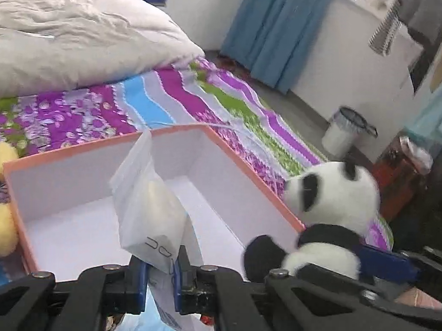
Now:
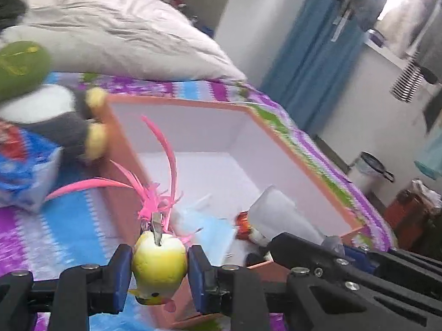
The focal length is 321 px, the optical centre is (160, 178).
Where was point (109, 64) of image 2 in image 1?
[27, 83]
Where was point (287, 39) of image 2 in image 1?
out of view
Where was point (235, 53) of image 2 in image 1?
[192, 14]
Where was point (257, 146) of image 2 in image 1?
[221, 173]
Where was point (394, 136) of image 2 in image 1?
[373, 88]
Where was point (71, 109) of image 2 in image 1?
out of view
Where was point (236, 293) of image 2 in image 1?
on the gripper
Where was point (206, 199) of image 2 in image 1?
hidden
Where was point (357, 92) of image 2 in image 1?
[329, 43]
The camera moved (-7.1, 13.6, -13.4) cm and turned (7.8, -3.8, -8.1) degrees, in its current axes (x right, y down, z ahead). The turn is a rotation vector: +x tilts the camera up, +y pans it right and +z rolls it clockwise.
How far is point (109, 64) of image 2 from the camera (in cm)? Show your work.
Match in image 1: (27, 83)
Lens distortion: too large to triangulate
Depth by eye: about 72.1 cm
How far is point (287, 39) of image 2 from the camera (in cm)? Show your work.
Match in image 1: out of view, so can't triangulate
Depth by eye: about 220.0 cm
